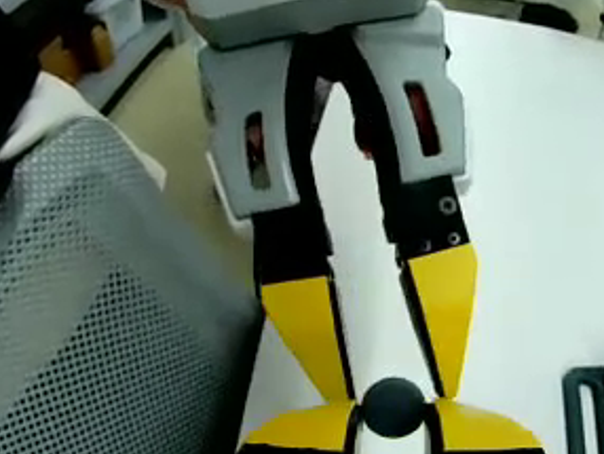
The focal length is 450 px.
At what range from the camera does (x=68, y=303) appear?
0.611 ft

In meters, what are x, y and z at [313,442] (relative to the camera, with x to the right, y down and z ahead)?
(0.001, 0.045, 0.087)

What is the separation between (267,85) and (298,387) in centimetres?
17.0

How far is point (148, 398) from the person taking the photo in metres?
0.217

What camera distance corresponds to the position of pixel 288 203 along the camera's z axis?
13.4 centimetres

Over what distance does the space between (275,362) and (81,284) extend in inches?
4.66

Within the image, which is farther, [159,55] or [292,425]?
[159,55]

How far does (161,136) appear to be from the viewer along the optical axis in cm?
156.9

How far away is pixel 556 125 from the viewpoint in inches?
14.90

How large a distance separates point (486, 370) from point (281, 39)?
0.211 meters

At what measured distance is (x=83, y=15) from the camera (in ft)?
4.789

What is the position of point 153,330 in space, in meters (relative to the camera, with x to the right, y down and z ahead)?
(-0.081, 0.055, 0.226)

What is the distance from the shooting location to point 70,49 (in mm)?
1458

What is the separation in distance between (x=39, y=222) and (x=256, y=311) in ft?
0.496

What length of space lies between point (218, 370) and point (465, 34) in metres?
0.479

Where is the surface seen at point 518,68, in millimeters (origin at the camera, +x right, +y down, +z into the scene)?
(244, -181, 446)

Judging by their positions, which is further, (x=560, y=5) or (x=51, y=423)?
(x=560, y=5)

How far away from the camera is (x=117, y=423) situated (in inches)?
7.81

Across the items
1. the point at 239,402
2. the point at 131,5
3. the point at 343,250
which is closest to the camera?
the point at 239,402

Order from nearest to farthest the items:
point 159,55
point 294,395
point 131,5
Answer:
1. point 294,395
2. point 131,5
3. point 159,55

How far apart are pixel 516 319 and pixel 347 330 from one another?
0.107 metres

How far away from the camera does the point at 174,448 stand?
22.3 centimetres

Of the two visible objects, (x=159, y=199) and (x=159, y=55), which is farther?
(x=159, y=55)
